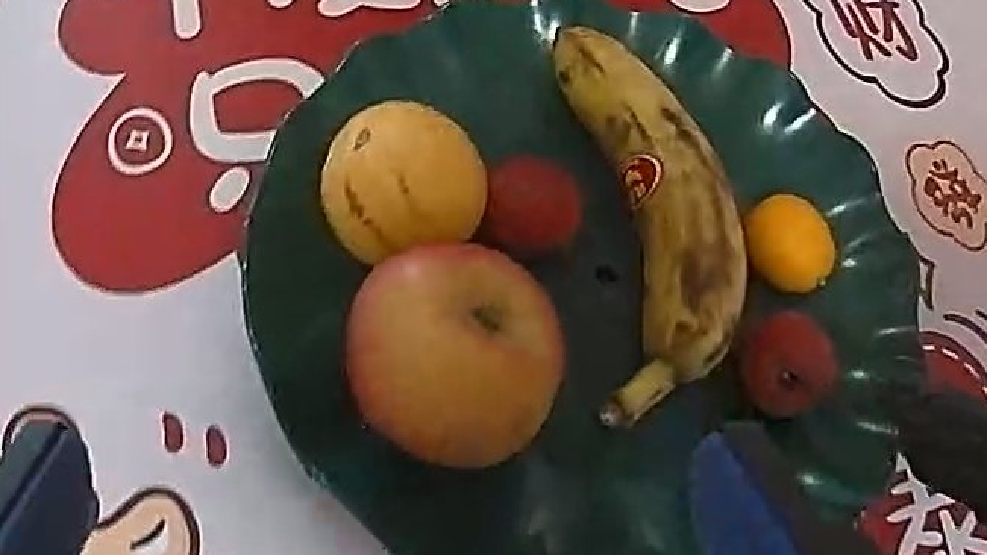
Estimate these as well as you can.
If I drag the red apple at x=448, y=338 straight toward the spotty banana, which way does it move in the image, right or left? right
If the screen darkens row by row starting at the bottom, which of the red apple or the spotty banana goes dark first? the red apple
Which side of the spotty banana is the red apple not on, left or right? right
